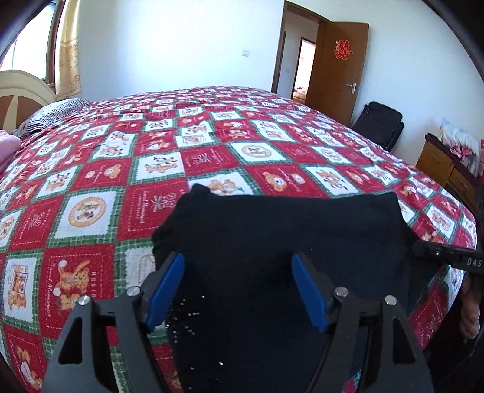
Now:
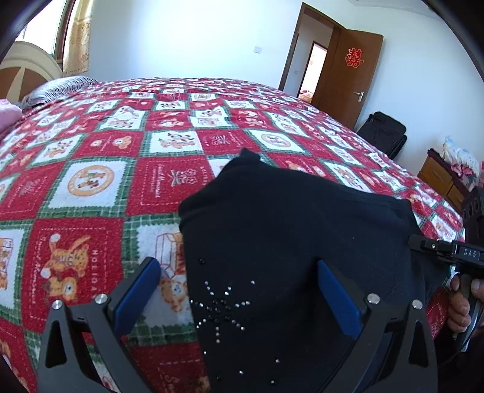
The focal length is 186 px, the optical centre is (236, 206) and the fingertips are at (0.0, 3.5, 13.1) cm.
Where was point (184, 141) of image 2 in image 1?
[168, 164]
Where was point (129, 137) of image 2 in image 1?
[118, 166]
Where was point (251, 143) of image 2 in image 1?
[231, 158]
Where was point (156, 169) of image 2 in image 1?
[141, 196]
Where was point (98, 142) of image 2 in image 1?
[92, 173]
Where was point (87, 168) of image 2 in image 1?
[83, 200]
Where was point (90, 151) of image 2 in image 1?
[85, 184]
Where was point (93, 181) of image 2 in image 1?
[89, 212]
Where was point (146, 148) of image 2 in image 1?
[133, 175]
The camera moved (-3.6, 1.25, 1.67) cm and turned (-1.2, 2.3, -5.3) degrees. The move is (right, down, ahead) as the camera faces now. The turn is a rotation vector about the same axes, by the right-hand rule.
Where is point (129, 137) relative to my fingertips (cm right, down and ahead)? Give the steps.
Match in image 1: (118, 166)
Lens distortion: too large to triangulate
Depth: about 22.6 cm
Right of the camera: about -15.7 cm
Down from the camera: about -10.1 cm
From the fingertips = (right, down, depth) - fingertips = (-15.7, -10.1, 22.6) - (0.0, 3.5, 13.1) = (-15.7, -13.6, 9.5) cm
If I closed now, would that point be between the fingertips? no
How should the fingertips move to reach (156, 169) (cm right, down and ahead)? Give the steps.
Match in image 1: (141, 196)
Lens distortion: too large to triangulate
Depth: about 18.3 cm
Right of the camera: about -8.6 cm
Down from the camera: about -4.0 cm
From the fingertips = (right, down, depth) - fingertips = (-8.6, -4.0, 18.3) - (0.0, 3.5, 13.1) = (-8.6, -7.5, 5.2) cm
If I closed now, would that point be between the fingertips? no
